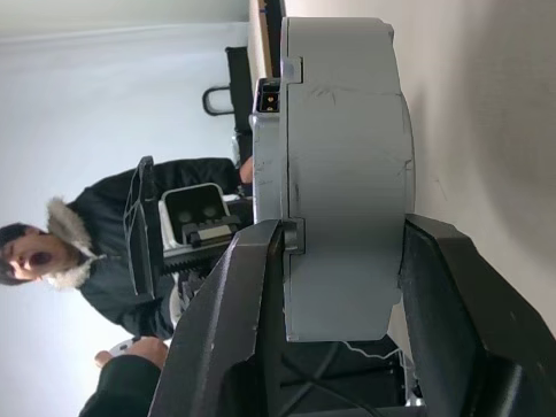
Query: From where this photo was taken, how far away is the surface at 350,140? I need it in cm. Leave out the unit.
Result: 9.6
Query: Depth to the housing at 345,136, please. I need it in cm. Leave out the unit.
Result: 9.7
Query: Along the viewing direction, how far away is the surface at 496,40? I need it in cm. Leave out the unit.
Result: 13.0
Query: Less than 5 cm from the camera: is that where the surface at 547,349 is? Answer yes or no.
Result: No
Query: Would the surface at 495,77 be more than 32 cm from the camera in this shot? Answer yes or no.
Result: No
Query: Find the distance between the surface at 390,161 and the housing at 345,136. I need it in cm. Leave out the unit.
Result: 1.1
